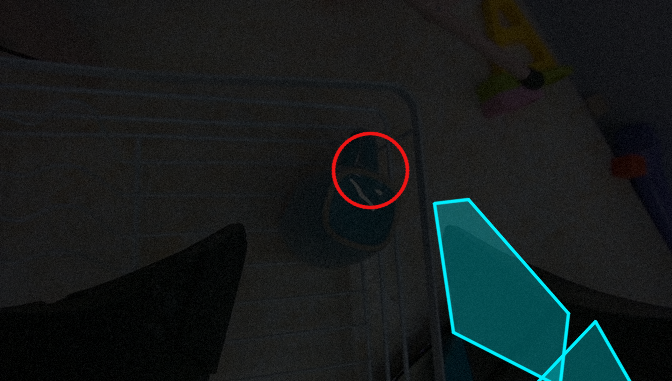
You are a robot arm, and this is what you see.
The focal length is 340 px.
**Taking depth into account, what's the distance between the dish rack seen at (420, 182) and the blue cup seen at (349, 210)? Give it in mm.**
I'd say 68 millimetres.

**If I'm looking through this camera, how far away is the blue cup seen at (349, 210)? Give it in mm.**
Depth: 211 millimetres.

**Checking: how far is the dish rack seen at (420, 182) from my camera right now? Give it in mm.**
Somewhere near 251 millimetres.

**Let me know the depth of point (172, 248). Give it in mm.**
It's roughly 301 millimetres from the lens.

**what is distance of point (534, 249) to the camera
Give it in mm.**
It's 401 millimetres away.

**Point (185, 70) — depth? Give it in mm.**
Approximately 331 millimetres.

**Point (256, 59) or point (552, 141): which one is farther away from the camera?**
It would be point (552, 141).

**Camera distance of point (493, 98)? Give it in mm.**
Its depth is about 398 millimetres.

